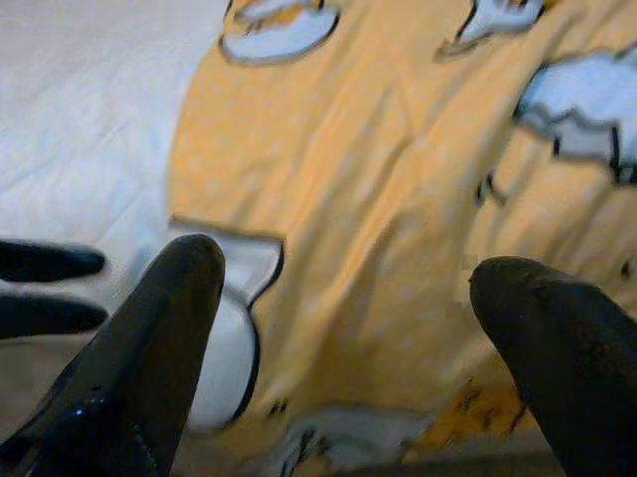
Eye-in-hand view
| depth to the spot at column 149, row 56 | 554 mm. |
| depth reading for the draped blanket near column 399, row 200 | 257 mm. |
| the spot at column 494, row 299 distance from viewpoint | 93 mm. |
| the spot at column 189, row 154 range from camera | 330 mm. |
